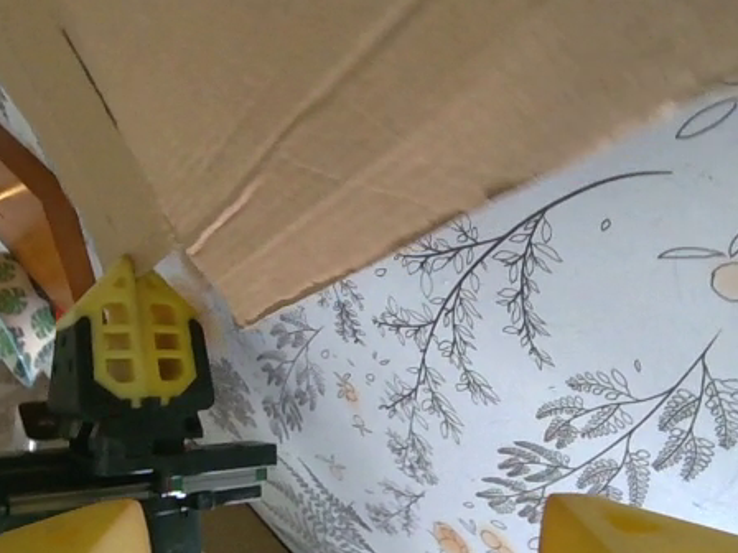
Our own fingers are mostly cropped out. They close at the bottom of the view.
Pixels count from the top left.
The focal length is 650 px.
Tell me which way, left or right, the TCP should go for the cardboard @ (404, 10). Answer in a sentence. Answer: The lateral correction needed for the cardboard @ (404, 10) is to the right.
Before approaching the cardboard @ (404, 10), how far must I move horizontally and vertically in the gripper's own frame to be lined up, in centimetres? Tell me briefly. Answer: It's 1.3 cm right and 6.7 cm up.
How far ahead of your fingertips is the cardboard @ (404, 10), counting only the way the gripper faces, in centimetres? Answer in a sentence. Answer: Counting only the direction the gripper points, the cardboard @ (404, 10) is ahead of the jaw tips by 6.8 cm.
